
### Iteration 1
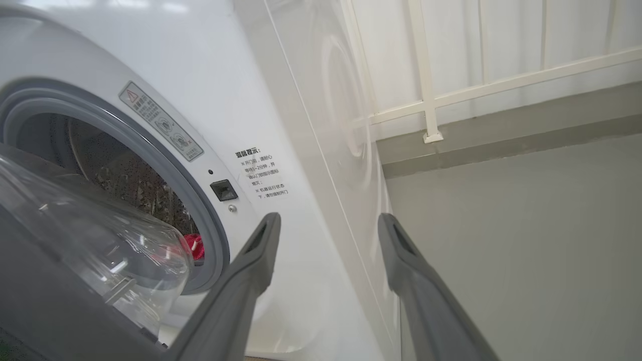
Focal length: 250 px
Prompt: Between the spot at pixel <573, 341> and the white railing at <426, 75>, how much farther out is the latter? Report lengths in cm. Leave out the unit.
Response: 46.9


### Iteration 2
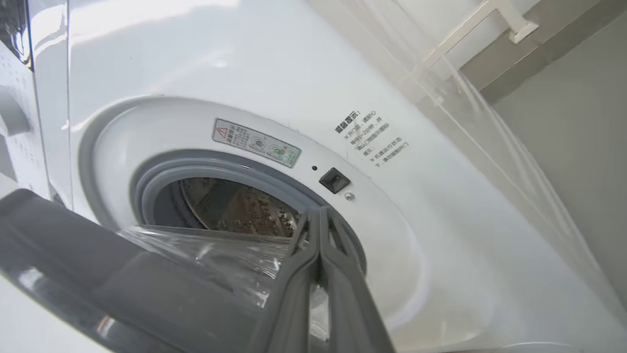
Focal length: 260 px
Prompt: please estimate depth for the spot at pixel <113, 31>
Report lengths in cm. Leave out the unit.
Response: 17.7


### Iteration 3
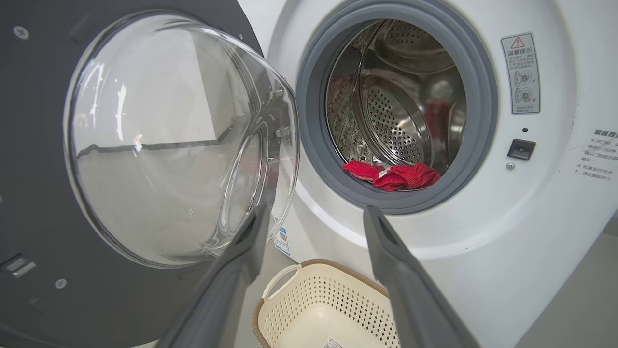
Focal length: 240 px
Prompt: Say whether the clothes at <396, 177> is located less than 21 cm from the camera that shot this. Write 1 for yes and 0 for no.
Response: 0

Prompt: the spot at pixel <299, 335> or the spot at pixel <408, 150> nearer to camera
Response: spot at pixel <299, 335>

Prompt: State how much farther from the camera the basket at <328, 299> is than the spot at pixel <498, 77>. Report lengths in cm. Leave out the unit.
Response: 32.0

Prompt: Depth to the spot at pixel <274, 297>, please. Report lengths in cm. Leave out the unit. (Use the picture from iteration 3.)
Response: 48.7

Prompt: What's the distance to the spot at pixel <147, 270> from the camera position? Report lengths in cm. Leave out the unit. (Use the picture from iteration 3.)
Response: 23.1

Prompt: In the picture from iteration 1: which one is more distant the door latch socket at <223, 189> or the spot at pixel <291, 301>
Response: spot at pixel <291, 301>

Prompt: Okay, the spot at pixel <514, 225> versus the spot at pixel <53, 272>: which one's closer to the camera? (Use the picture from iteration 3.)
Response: spot at pixel <53, 272>

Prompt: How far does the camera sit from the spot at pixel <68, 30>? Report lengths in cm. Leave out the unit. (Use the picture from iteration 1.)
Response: 16.7

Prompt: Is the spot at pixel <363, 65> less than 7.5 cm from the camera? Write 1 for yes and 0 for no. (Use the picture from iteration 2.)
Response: 0

